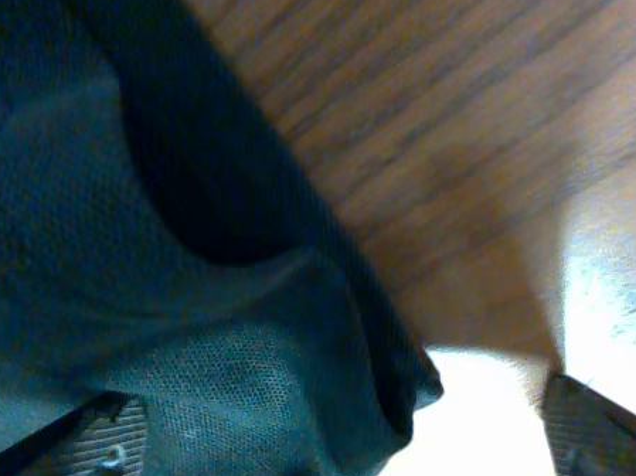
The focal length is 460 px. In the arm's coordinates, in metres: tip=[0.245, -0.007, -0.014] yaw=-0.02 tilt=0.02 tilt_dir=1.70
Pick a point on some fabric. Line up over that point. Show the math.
Fabric: at (126, 258)
Spot straight below the gripper: (340, 417)
Offset right in the image ≈ -0.035 m
Offset up in the image ≈ 0.039 m
Image right, in the arm's axes = (cos(yaw), sin(yaw)) = (cos(-0.02), sin(-0.02)) = (1.000, -0.020)
Image up, in the arm's axes = (-sin(yaw), cos(yaw)) = (0.020, 1.000)
Move = offset right × image right + offset up × image up = -0.035 × (1.000, -0.020) + 0.039 × (0.020, 1.000) = (-0.034, 0.040) m
Goal = tip + move = (0.245, -0.007) + (-0.034, 0.040) = (0.211, 0.033) m
Length of the move = √((-0.034)² + 0.040²) = 0.052 m
Already lined up (within 0.02 m)? 0.052 ≥ 0.02, so no
